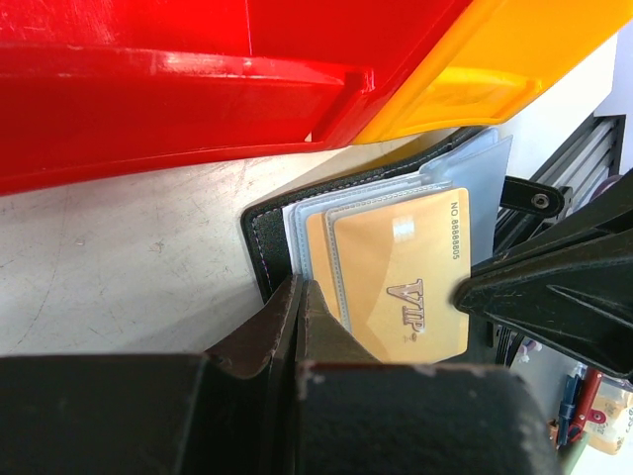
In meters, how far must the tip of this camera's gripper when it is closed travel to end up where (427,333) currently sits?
0.067

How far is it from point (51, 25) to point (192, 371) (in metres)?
0.092

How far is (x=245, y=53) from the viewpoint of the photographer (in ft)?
0.390

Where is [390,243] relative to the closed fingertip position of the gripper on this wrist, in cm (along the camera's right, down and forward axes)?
(3.5, -1.6, 0.5)

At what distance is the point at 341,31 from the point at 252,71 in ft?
0.115

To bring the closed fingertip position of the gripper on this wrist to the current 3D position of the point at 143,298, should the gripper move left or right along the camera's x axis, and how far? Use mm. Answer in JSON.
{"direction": "left", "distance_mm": 45}

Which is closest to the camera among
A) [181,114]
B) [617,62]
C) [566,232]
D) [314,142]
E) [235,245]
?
[181,114]

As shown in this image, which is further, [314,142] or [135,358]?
[314,142]

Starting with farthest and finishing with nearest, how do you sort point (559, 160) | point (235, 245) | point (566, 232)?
1. point (559, 160)
2. point (566, 232)
3. point (235, 245)

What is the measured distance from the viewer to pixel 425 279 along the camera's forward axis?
0.165m

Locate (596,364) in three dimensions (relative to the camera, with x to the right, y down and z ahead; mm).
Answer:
(121, 52, 164)

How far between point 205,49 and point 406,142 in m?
0.112

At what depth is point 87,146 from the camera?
0.212ft

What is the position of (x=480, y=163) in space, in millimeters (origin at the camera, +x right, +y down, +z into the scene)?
(78, -37, 181)

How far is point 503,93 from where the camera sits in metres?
0.162

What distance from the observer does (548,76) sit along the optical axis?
172 millimetres

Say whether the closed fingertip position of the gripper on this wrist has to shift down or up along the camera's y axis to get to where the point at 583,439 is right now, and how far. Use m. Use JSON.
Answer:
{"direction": "down", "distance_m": 0.290}

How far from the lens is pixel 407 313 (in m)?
0.169

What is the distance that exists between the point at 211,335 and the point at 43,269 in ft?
0.182

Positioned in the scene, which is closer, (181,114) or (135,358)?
(135,358)

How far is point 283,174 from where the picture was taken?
14.2 centimetres

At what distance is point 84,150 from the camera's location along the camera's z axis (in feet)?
0.213

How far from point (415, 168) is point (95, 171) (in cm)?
13.2

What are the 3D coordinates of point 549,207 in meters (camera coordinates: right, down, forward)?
(0.135, -0.020, 0.222)

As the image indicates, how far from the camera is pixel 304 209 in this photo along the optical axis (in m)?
0.143

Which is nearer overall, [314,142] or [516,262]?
[314,142]
